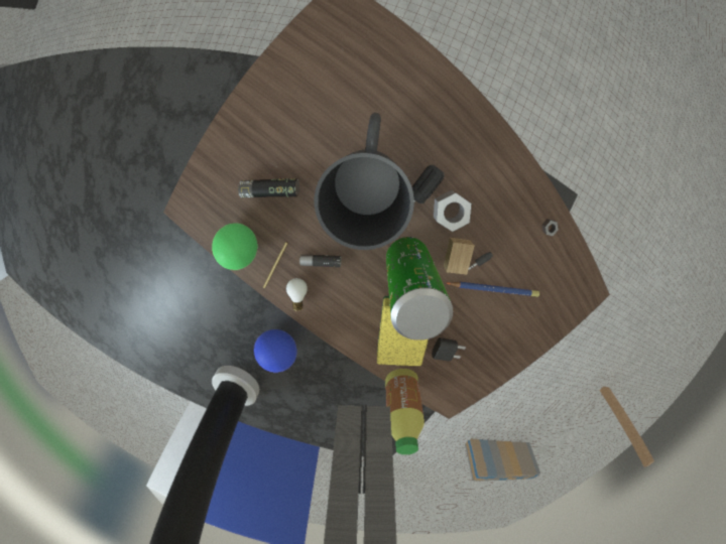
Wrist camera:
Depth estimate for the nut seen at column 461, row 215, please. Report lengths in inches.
I'd estimate 12.4 in.

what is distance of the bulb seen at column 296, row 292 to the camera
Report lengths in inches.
13.9 in, roughly.

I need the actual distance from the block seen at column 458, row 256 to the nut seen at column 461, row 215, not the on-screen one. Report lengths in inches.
Looks like 2.0 in.

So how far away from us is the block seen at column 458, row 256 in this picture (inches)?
The block seen at column 458, row 256 sits about 13.0 in away.

